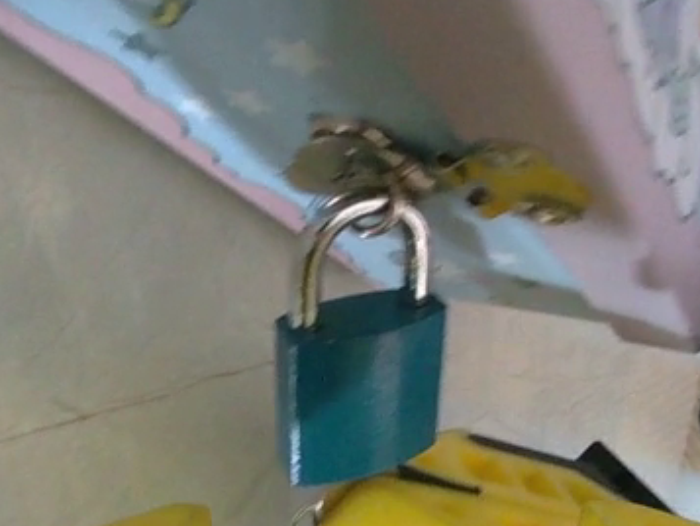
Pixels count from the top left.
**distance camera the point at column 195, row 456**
Around 15.4 cm.

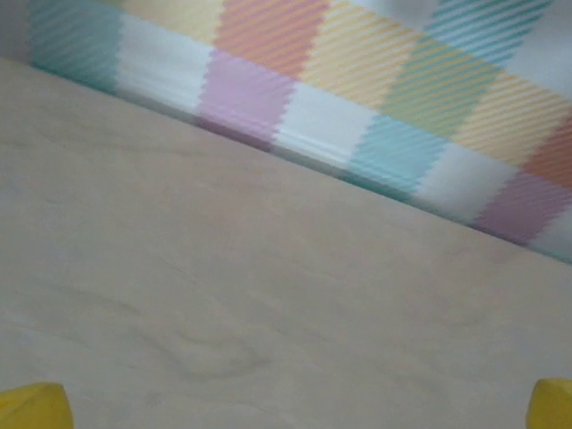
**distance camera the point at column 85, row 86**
Around 46.3 cm.

